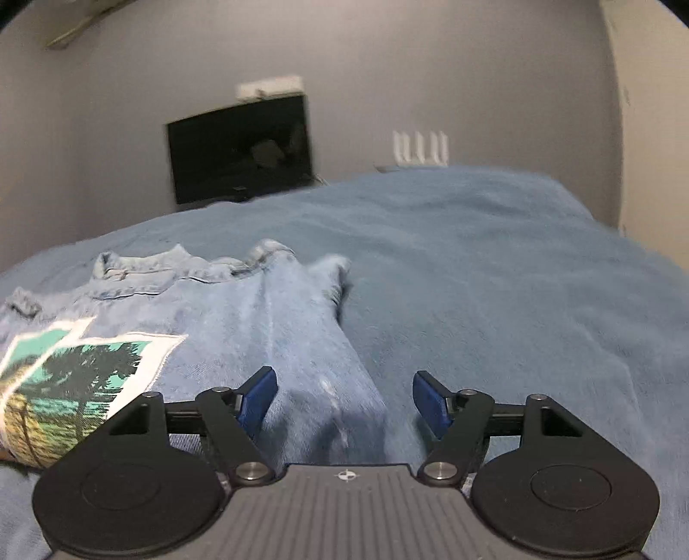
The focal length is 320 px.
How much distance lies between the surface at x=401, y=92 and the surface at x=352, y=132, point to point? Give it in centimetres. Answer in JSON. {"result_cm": 36}
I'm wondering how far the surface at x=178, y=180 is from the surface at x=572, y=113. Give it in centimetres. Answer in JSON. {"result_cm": 241}
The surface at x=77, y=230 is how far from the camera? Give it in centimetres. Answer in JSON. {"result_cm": 160}
